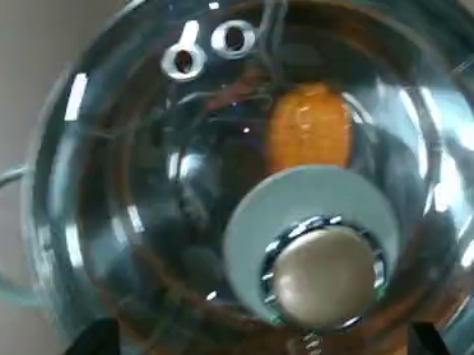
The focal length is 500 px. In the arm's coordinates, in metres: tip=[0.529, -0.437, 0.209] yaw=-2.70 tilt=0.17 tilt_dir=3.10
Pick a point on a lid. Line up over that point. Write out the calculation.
Lid: pixel (387, 159)
Spot straight below the gripper: (261, 295)
Gap right in the image ≈ 0.082 m
Gap up in the image ≈ 0.028 m
Image right, in the arm's axes = (cos(yaw), sin(yaw)) = (cos(-2.70), sin(-2.70)) = (-0.904, -0.427)
Image up, in the arm's axes = (-sin(yaw), cos(yaw)) = (0.427, -0.904)
Move = gap right · image right + gap up · image up = 0.082 · (-0.904, -0.427) + 0.028 · (0.427, -0.904) = (-0.062, -0.060) m
Goal = tip + move = (0.529, -0.437) + (-0.062, -0.060) = (0.467, -0.497) m
Distance to move = √((-0.062)² + (-0.060)²) = 0.086 m
Already lined up (within 0.02 m)? 0.086 ≥ 0.02, so no
